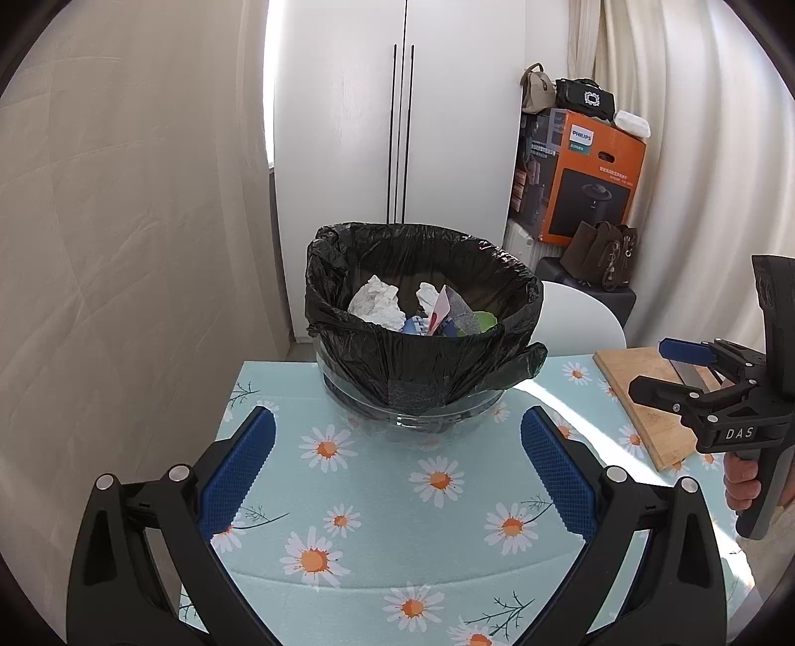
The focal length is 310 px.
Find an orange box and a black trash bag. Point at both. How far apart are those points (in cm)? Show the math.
Orange box: pixel (581, 167), depth ≈ 84.7 cm
Black trash bag: pixel (407, 373), depth ≈ 22.8 cm
Gap across the image ≈ 88.0 cm
Depth gap = 84.7 − 22.8 = 61.9 cm
Distance = √(gap across the image² + depth gap²) = √(88.0² + 61.9²) = 107.6 cm
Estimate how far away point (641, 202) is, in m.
0.886
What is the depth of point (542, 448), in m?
0.090
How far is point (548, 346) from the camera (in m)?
0.523
